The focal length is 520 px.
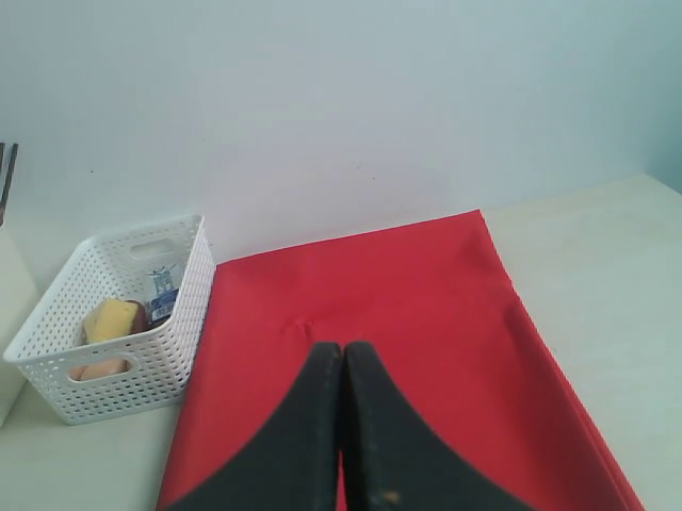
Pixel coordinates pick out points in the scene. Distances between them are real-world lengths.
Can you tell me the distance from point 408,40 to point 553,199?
26.9cm

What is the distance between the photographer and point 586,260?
1.748 feet

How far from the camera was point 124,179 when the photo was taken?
0.577m

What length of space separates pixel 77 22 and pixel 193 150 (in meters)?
0.156

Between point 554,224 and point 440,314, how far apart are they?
207 millimetres

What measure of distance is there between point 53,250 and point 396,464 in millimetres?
639

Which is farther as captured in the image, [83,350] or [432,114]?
[432,114]

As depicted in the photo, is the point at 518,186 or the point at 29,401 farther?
the point at 518,186

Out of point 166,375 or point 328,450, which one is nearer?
point 328,450

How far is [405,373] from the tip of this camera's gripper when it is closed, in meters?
0.330

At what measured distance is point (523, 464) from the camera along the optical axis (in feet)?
1.144

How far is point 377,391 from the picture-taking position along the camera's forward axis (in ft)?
0.303

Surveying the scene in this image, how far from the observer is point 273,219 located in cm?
62.4

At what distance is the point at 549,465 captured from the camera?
1.125ft

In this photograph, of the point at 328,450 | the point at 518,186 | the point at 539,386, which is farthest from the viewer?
the point at 518,186

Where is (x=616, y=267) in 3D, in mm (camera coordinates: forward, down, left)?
(515, 32, -269)

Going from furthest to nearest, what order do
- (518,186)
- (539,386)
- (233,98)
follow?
(518,186) > (233,98) > (539,386)

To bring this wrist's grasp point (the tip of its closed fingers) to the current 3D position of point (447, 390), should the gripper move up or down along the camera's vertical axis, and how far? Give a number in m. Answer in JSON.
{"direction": "down", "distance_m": 0.088}

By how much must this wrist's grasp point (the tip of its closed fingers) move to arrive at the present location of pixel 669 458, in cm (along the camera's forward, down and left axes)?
(22.5, 11.2, -21.4)

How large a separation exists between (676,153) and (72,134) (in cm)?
68.5

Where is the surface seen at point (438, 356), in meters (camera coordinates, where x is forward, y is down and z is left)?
(0.444, 0.102, -0.084)

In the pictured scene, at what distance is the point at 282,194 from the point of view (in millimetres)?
607

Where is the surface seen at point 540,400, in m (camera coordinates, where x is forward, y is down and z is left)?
(0.383, 0.120, -0.146)

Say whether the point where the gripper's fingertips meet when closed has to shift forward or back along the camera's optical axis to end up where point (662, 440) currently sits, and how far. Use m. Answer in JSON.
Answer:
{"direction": "forward", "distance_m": 0.237}

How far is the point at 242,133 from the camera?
562 mm

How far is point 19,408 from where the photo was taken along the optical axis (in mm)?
513

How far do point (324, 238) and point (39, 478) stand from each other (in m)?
0.367
